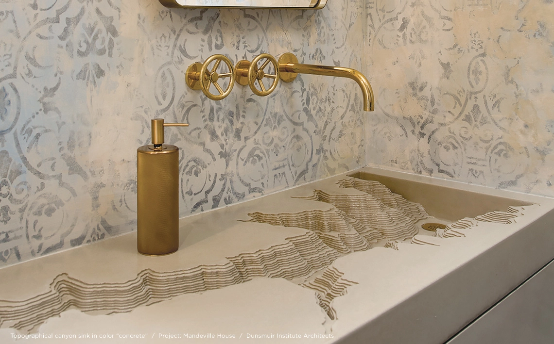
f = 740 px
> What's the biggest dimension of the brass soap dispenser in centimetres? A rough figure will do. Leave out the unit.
19
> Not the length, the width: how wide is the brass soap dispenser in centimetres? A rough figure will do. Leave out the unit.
6
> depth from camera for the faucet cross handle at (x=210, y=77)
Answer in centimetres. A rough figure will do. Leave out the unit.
115
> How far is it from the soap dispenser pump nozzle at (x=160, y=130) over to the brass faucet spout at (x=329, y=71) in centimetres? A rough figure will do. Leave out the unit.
33
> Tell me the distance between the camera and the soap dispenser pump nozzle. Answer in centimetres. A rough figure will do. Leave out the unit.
104
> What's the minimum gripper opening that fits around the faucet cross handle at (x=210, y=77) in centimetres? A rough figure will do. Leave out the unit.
7
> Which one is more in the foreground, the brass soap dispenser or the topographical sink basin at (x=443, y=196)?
brass soap dispenser
